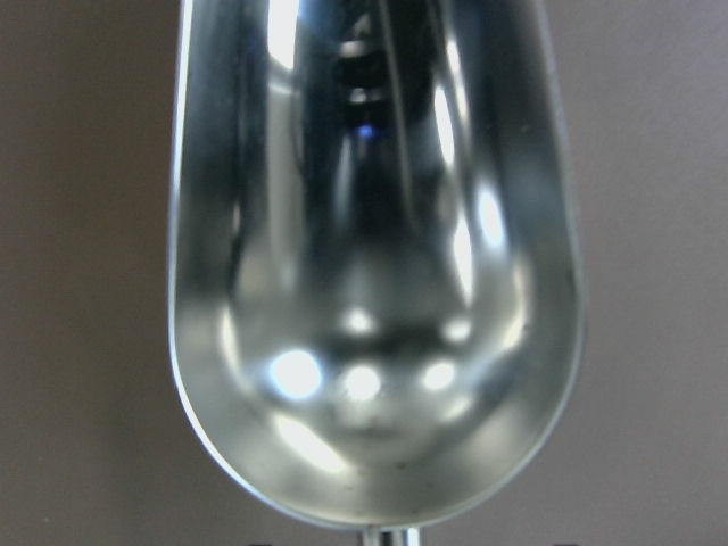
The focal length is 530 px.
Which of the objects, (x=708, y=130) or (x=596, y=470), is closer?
(x=708, y=130)

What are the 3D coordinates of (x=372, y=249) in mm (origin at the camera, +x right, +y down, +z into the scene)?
(2, -6, 140)

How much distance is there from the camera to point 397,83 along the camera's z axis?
13.3cm

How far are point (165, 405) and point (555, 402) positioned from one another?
12.0cm

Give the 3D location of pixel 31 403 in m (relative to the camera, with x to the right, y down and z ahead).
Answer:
(-0.107, 0.042, 0.167)

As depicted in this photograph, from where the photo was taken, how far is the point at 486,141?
13.9 cm

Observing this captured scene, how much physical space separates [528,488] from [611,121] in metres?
0.132

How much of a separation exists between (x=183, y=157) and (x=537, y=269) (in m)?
0.100

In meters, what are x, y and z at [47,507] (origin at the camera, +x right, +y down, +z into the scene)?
(-0.111, 0.083, 0.183)

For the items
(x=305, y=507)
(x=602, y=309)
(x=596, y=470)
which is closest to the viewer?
(x=305, y=507)

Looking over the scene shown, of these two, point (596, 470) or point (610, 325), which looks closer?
point (610, 325)

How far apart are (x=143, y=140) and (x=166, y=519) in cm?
13.4

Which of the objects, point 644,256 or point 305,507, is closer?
point 305,507

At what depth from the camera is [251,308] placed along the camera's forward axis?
139 millimetres

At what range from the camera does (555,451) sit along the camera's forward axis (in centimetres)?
18.9

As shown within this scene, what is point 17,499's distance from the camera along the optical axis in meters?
0.181

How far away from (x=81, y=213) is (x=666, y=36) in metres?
0.165

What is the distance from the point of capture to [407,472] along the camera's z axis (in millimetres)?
127

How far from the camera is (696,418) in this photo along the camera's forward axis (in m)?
0.188

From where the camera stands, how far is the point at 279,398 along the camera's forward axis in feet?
0.446

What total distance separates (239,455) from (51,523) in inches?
4.27

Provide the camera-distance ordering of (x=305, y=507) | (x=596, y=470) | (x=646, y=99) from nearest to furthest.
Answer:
(x=305, y=507) → (x=646, y=99) → (x=596, y=470)

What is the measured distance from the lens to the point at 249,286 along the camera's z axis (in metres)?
0.139
